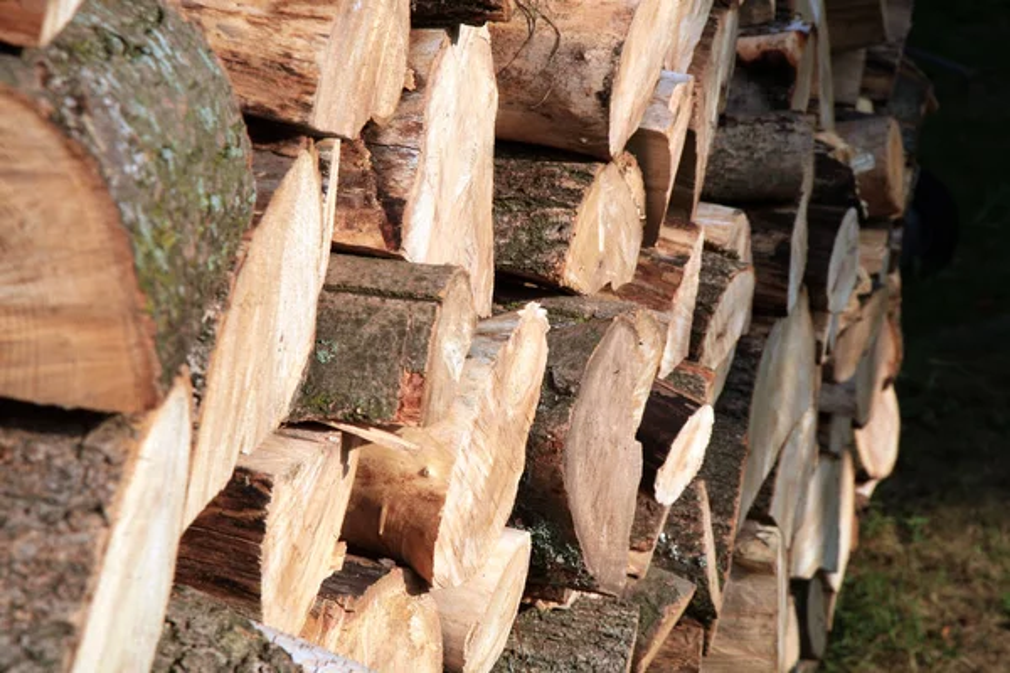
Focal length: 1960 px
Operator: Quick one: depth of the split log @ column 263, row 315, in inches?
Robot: 42.5
